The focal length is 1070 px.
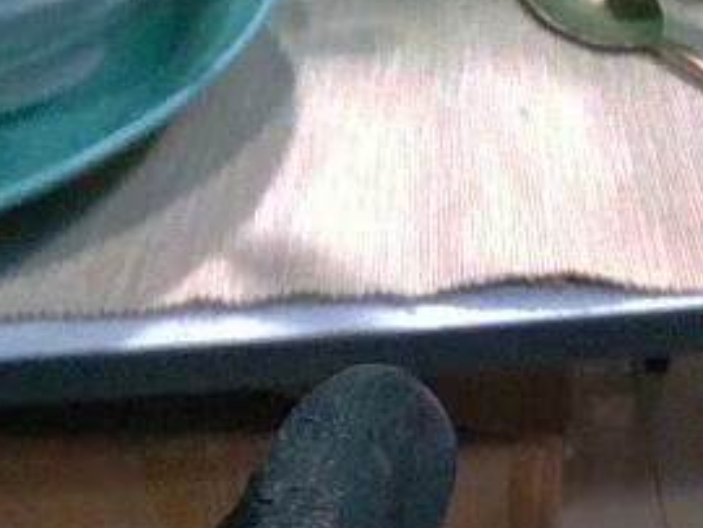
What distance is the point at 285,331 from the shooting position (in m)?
0.253

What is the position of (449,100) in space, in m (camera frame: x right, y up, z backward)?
(0.029, 0.048, -0.312)

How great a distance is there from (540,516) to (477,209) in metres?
0.277

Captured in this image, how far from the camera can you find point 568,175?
0.281m

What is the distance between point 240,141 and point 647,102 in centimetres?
11.7

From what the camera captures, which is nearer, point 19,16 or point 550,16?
point 19,16

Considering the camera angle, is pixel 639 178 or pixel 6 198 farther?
pixel 639 178

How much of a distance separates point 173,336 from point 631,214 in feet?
0.384

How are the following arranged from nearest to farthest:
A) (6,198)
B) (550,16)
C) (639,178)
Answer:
1. (6,198)
2. (639,178)
3. (550,16)

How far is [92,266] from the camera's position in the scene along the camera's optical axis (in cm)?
27.1

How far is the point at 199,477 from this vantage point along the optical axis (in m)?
0.498

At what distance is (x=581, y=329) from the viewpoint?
248 mm

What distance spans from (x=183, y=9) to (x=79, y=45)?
0.042 m

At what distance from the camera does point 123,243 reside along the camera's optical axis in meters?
0.276

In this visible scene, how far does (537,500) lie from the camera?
496 mm

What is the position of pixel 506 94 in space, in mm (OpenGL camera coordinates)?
(46, 49, -312)

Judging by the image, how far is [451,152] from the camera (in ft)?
0.962

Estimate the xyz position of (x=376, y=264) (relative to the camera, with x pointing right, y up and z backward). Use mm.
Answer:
(7, 0, -262)

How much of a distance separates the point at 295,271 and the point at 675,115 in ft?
0.392

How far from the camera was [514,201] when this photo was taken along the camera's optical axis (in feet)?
0.902

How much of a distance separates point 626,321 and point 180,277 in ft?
0.354

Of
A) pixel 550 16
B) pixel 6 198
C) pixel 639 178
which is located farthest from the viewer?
pixel 550 16

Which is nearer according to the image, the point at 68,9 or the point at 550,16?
the point at 68,9
